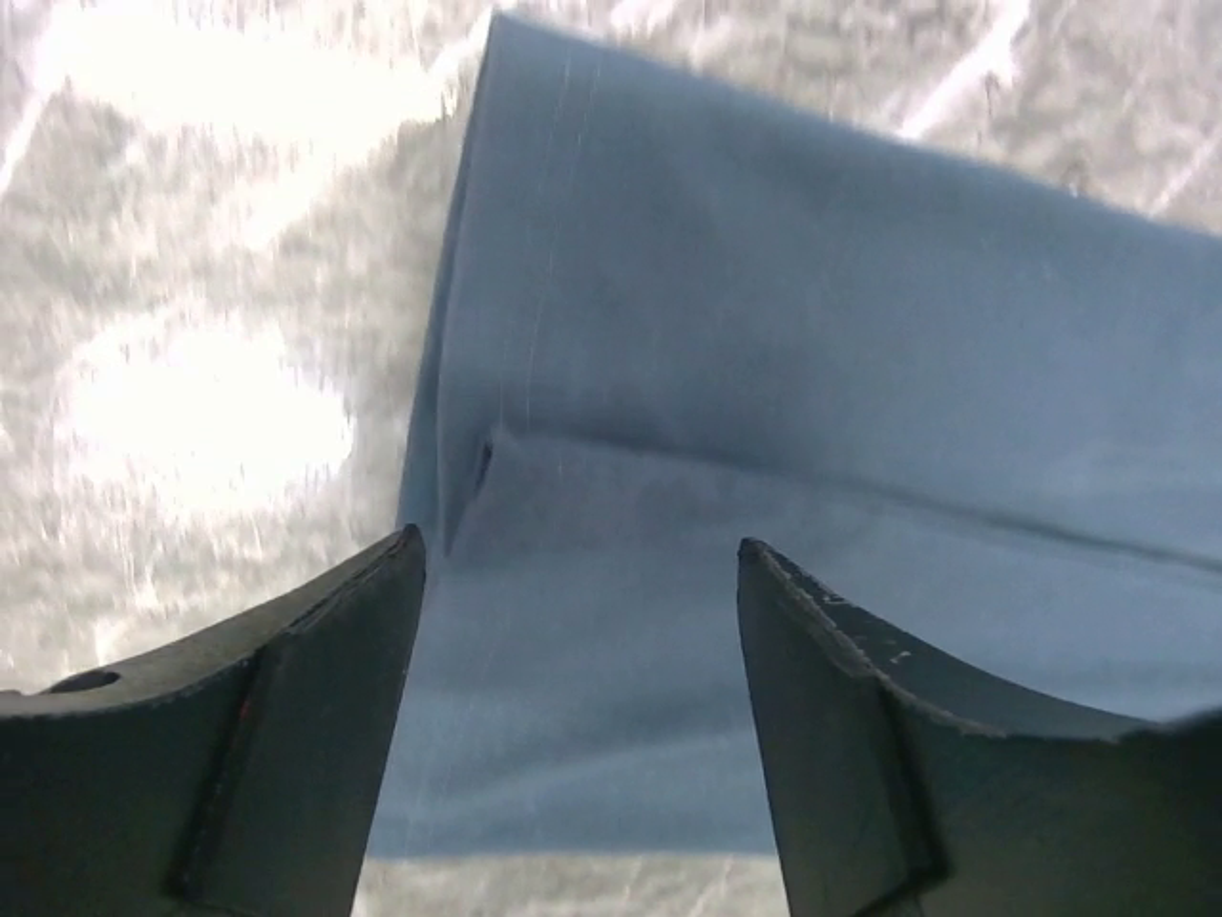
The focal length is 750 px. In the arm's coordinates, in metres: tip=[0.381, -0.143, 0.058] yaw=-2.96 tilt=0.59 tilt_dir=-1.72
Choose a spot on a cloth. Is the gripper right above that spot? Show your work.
Cloth: pixel (732, 316)
Where the gripper would land: (558, 499)
Error right in the picture ~ 0.043 m
Error up in the picture ~ 0.041 m
Picture right, in the arm's axes = (cos(yaw), sin(yaw)) = (cos(-2.96), sin(-2.96)) = (-0.984, -0.181)
Picture up, in the arm's axes = (-sin(yaw), cos(yaw)) = (0.181, -0.984)
Move = error right * picture right + error up * picture up = 0.043 * (-0.984, -0.181) + 0.041 * (0.181, -0.984) = (-0.035, -0.048) m
New position = tip + move = (0.381, -0.143) + (-0.035, -0.048) = (0.346, -0.191) m
Length of the move = sqrt((-0.035)**2 + (-0.048)**2) = 0.059 m
Lined up (within 0.02 m)? 0.059 >= 0.02, so no
